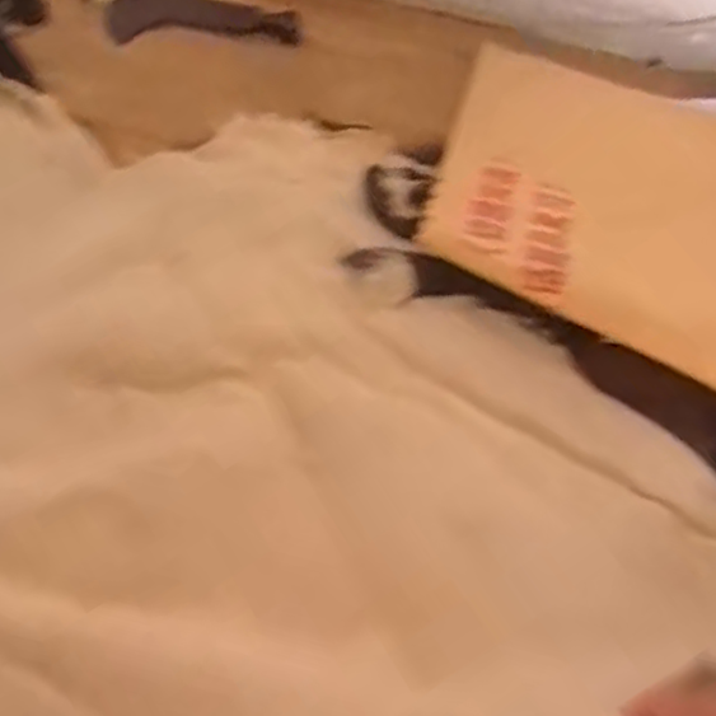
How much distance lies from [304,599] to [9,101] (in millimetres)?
386

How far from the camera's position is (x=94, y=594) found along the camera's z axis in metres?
0.373

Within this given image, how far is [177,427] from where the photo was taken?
423 millimetres

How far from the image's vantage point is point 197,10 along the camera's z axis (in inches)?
25.92

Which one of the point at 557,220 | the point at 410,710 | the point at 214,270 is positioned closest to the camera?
the point at 410,710

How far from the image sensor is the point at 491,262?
502 millimetres

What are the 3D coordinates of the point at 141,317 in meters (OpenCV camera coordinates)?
(-0.125, -0.024, 0.461)

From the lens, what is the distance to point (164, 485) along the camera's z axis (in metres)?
0.405

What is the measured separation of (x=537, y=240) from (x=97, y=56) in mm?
367

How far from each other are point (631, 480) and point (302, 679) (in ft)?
0.675

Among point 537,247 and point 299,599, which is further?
point 537,247

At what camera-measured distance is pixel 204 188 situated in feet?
1.728

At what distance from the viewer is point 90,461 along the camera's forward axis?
1.331 feet

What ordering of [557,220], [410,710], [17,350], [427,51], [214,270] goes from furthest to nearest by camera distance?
[427,51], [557,220], [214,270], [17,350], [410,710]

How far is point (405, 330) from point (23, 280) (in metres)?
0.227

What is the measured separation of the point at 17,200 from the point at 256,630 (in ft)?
0.966

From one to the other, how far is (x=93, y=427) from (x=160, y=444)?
3.7 cm

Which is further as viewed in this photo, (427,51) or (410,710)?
(427,51)

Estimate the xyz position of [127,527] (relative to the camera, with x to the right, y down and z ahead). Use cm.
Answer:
(-11.0, 7.9, 39.1)

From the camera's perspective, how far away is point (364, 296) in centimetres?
50.5

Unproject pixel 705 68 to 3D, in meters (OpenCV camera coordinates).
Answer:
(0.309, -0.263, 0.747)

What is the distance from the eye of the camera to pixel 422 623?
40.2 centimetres

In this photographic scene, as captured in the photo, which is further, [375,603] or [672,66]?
[672,66]
